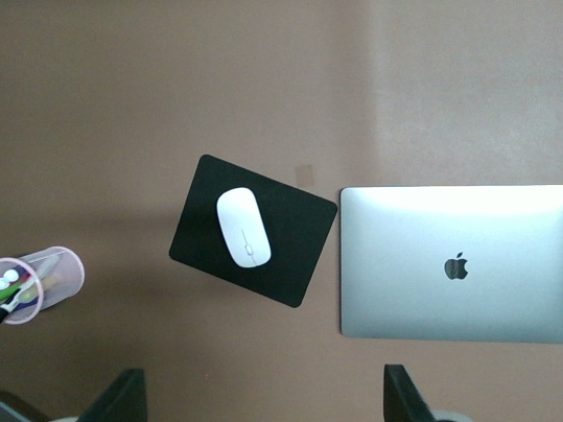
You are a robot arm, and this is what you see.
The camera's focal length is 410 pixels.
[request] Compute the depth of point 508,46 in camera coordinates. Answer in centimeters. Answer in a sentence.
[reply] The camera is 50 centimeters from point 508,46.
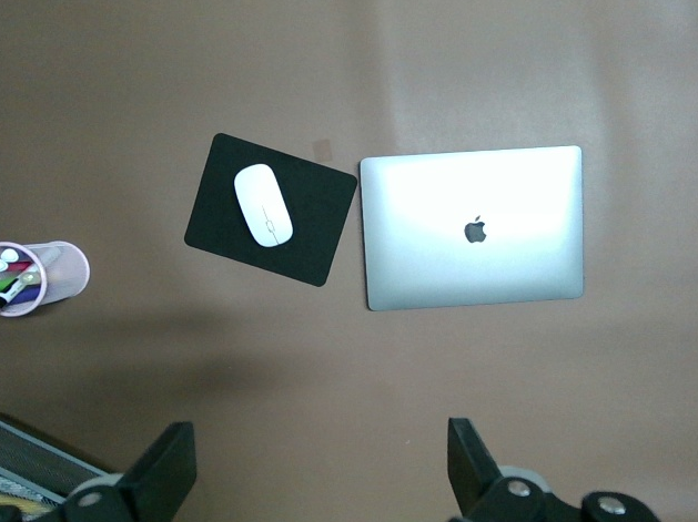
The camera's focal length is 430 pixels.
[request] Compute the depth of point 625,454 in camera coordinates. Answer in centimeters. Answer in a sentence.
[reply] The camera is 63 centimeters from point 625,454.
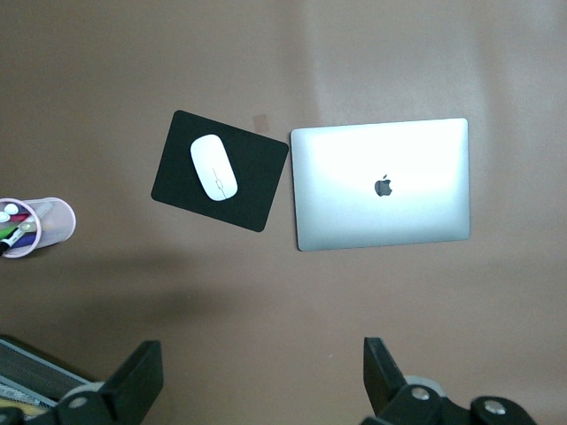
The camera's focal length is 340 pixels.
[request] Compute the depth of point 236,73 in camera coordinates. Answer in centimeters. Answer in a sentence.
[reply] The camera is 58 centimeters from point 236,73.
